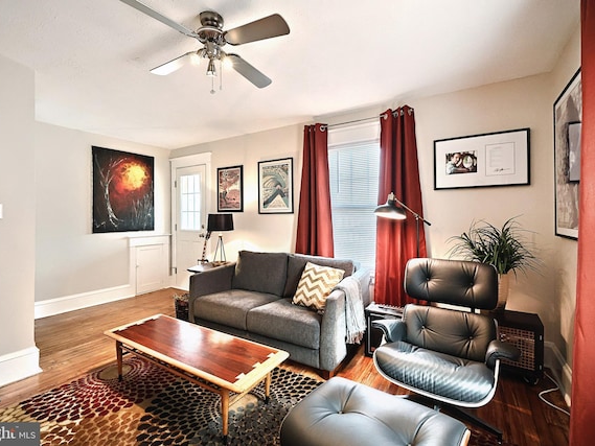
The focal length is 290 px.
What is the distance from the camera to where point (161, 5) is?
1610 mm

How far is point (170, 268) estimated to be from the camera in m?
5.05

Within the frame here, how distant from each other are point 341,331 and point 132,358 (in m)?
1.86

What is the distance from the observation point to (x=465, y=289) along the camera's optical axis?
6.31 ft

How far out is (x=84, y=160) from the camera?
3966 millimetres

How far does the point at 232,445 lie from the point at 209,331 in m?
0.81

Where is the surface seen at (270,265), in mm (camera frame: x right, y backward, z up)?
(-299, -3187, -475)

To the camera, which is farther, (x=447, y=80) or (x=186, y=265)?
(x=186, y=265)

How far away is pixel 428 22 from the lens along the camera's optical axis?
5.61 ft

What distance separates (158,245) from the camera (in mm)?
4849

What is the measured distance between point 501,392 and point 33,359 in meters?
3.59

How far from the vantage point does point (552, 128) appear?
222cm

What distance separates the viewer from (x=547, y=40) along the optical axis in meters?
1.87

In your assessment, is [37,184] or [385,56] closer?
[385,56]

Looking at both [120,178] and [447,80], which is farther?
[120,178]

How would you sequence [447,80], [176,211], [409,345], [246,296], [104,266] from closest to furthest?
[409,345]
[447,80]
[246,296]
[104,266]
[176,211]

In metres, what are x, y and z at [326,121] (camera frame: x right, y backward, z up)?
(0.35, -3.37, 1.19)

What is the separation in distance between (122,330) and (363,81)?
280cm

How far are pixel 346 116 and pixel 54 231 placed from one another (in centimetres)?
392

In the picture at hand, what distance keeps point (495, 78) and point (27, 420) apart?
415 cm

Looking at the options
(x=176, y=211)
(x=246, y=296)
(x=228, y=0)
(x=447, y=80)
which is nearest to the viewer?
(x=228, y=0)

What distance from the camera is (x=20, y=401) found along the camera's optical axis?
6.48 feet

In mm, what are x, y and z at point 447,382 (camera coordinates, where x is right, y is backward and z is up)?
(790, -1503, -845)
